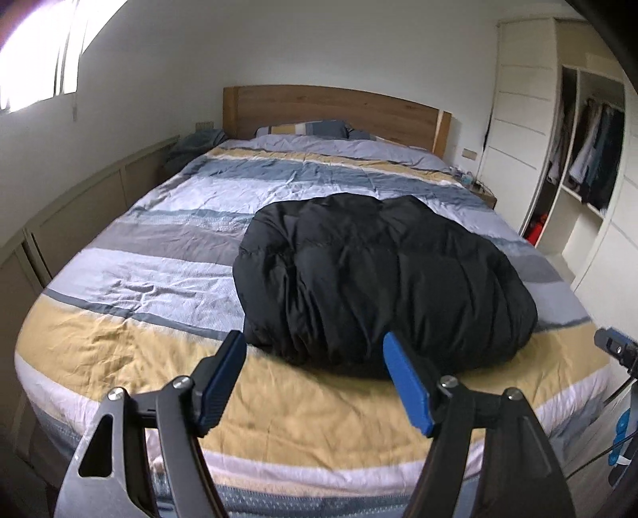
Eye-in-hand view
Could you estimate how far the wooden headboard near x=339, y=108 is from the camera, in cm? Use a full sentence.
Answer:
The distance from the camera to the wooden headboard near x=339, y=108 is 158.3 cm.
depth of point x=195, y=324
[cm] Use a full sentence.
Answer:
From where the picture was taken, point x=195, y=324 is about 37.8 cm away.
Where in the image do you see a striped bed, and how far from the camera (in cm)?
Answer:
x=132, y=351, 31.5 cm
